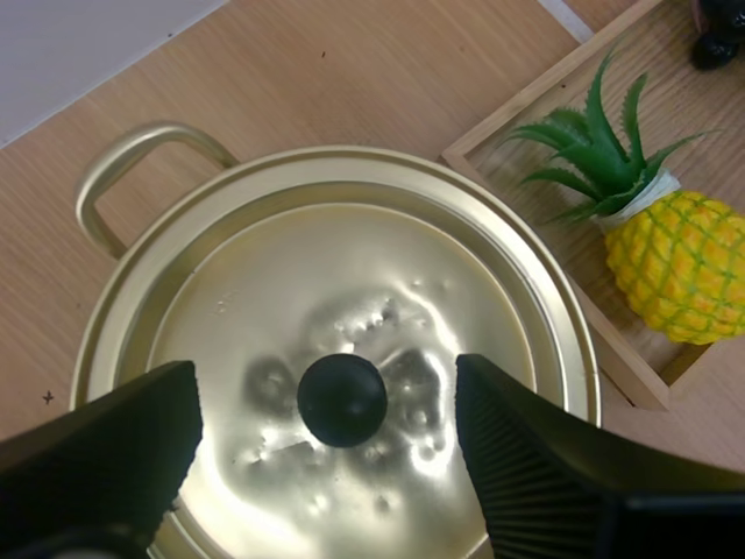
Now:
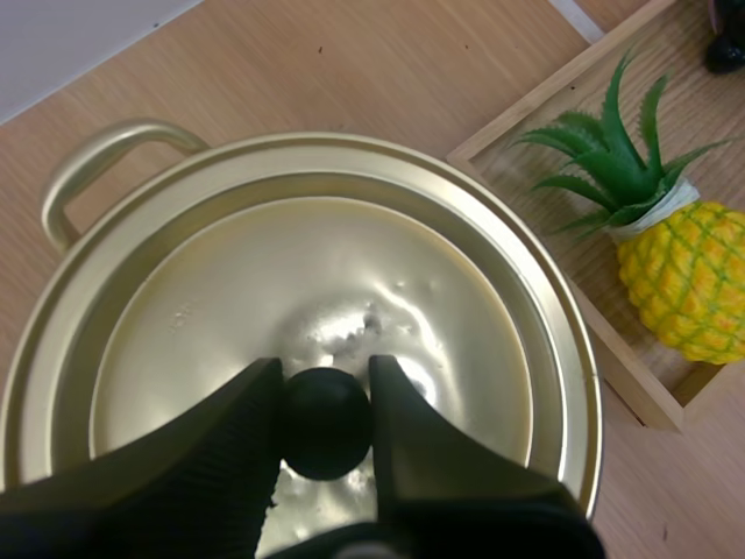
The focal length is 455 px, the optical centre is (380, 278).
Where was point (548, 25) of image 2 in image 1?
[541, 26]
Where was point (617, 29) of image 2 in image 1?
[606, 29]
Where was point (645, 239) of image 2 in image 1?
[629, 227]
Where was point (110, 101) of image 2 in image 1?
[128, 106]
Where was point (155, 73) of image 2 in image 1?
[169, 80]
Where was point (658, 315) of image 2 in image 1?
[642, 298]
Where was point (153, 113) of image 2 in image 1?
[167, 117]
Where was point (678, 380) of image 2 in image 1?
[665, 362]
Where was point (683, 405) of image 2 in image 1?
[669, 385]
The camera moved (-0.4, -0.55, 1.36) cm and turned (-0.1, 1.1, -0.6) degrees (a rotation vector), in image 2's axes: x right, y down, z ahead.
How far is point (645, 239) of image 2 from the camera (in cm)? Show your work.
In image 1: (629, 227)
Lens distortion: small
With the camera's turn undone = (629, 227) rotated by (0.1, -1.1, 0.6) degrees = (618, 229)
Parallax in x = 618 − 645 = -27 px
Pixels from centre = 618 − 380 = 238 px
Depth = (focal length × move right − pixels from centre × move ahead) / parallax = (455 × (-0.4) − 238 × 1.36) / (-27) = (-182 − 323.68) / (-27) = -505.68 / (-27) = 18.7 cm
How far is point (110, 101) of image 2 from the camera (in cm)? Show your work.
In image 1: (128, 106)
Lens distortion: small
With the camera's turn undone = (128, 106) rotated by (0.1, -1.1, 0.6) degrees = (118, 101)
Parallax in x = 118 − 110 = 8 px, too small to triangulate
Depth ≈ 22.3 cm
